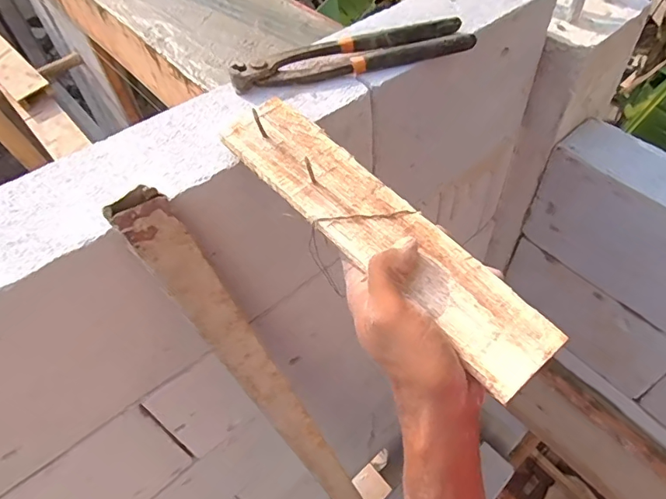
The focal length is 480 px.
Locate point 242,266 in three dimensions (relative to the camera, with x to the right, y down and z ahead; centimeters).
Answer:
(-7.9, 1.5, 43.1)

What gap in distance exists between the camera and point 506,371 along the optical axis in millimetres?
258

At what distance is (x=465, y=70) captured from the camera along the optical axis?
509 mm

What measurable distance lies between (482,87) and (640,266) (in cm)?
35.6

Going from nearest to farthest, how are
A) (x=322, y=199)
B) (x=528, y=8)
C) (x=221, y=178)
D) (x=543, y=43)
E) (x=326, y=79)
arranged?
(x=322, y=199), (x=221, y=178), (x=326, y=79), (x=528, y=8), (x=543, y=43)

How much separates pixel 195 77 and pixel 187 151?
55.51 inches

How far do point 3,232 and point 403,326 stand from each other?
0.281 m

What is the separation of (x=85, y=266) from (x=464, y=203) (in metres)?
0.504

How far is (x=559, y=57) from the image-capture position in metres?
0.578

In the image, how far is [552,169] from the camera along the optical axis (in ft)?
2.230

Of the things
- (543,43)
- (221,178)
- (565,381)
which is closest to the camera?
(221,178)

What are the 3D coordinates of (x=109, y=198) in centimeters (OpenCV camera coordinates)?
(-16.0, -3.7, 35.8)

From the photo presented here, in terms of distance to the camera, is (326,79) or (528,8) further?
(528,8)

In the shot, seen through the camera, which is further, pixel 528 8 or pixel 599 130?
pixel 599 130

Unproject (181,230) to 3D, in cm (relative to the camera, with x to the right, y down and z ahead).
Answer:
(-10.7, -1.3, 35.0)

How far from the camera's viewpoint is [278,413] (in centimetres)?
52.6

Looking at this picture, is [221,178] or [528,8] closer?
[221,178]

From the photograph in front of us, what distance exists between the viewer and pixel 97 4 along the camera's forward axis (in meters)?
2.074

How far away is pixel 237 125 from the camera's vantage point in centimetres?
35.9

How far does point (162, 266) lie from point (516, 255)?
66.0cm

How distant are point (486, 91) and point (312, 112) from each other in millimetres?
266

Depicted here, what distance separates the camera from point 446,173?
61.0 cm

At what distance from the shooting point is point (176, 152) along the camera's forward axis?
38.4cm
